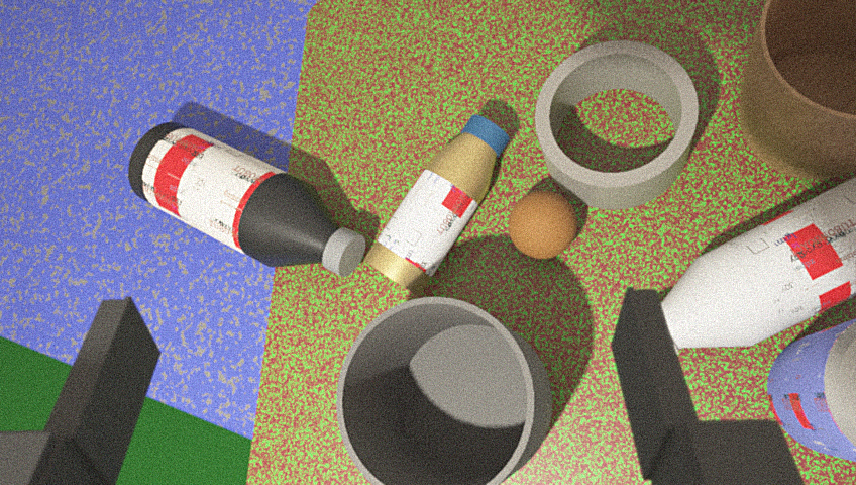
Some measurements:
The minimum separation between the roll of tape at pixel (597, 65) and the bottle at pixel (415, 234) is 20 mm.
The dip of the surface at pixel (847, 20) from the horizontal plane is 85 deg.
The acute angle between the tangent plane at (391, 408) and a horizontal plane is 89 deg.
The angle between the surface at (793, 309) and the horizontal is 50 deg.
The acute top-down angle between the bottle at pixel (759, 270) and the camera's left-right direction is 25 deg.
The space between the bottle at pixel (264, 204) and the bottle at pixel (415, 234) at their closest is 6 mm.
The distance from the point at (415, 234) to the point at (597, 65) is 155 mm.
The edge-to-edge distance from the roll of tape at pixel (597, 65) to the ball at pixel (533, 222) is 8 mm.
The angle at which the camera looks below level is 69 deg.
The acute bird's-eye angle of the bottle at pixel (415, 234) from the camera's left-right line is 55 deg.
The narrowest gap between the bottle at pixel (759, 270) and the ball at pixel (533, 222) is 56 mm.
